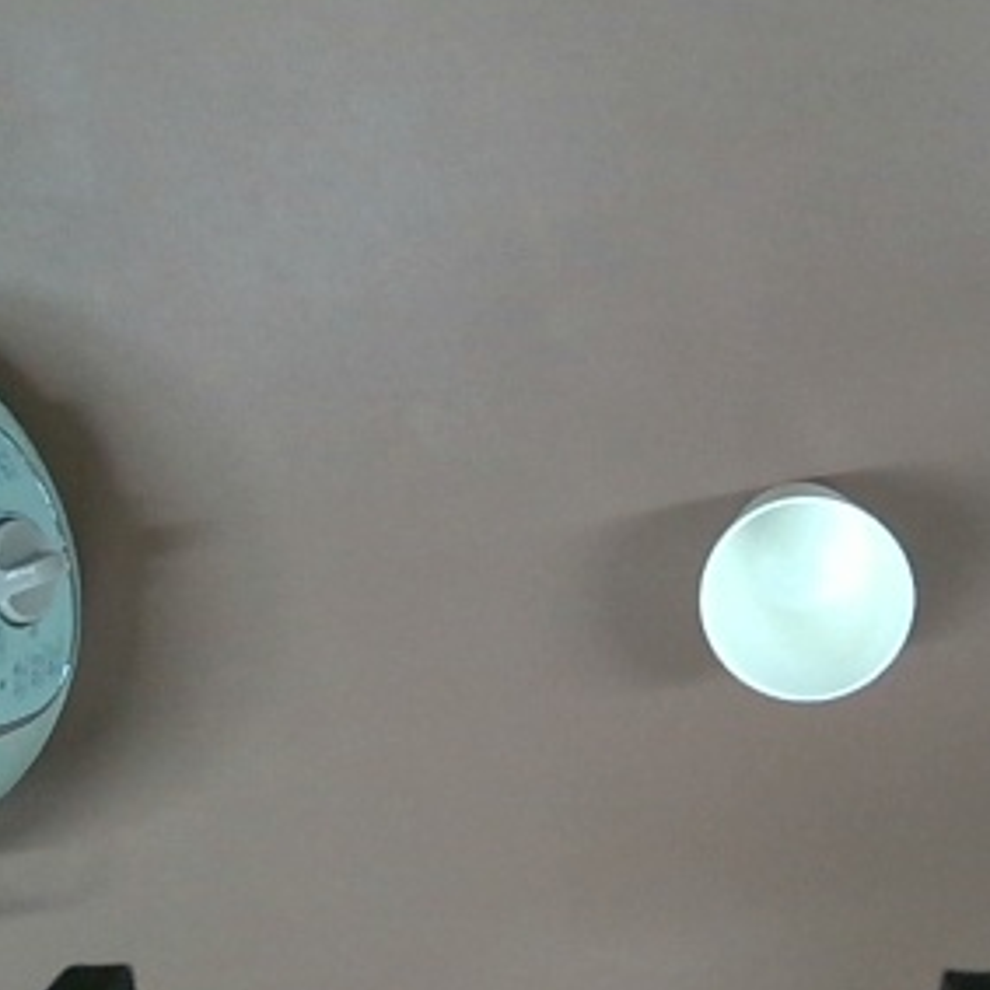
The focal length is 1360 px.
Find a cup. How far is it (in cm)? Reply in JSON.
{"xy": [809, 585], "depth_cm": 54.0}
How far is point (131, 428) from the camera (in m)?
0.577
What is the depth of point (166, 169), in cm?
55.2
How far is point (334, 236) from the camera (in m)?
0.555
